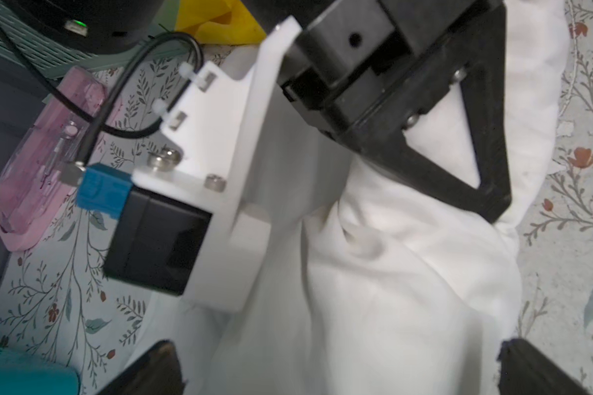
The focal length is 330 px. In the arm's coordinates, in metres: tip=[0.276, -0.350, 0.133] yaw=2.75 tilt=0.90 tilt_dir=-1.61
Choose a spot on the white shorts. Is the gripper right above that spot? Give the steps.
White shorts: pixel (375, 309)
Going straight down, the gripper lands at: (355, 348)
Error right in the image: about 0.007 m
Error up in the image: about 0.012 m
Image right, in the arm's axes = (cos(yaw), sin(yaw)) = (cos(2.75), sin(2.75)) = (-0.924, 0.382)
Image up, in the arm's axes = (-sin(yaw), cos(yaw)) = (-0.382, -0.924)
Move = error right * image right + error up * image up = 0.007 * (-0.924, 0.382) + 0.012 * (-0.382, -0.924) = (-0.011, -0.008) m
Goal = tip + move = (0.276, -0.350) + (-0.011, -0.008) = (0.265, -0.358) m
Length of the move = sqrt((-0.011)^2 + (-0.008)^2) = 0.014 m
Lined up (within 0.02 m)? 0.014 < 0.02, so yes
